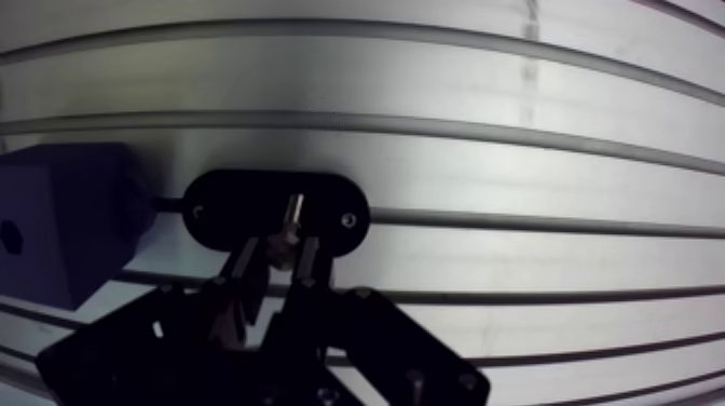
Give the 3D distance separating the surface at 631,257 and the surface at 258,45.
Approx. 26.9 cm.
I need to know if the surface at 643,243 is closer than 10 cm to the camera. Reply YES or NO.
NO.
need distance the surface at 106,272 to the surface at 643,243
Approx. 34.0 cm.
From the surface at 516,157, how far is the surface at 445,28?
Approx. 8.0 cm.
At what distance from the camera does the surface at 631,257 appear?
Approx. 23.7 cm.
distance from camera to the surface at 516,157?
Approx. 21.7 cm.
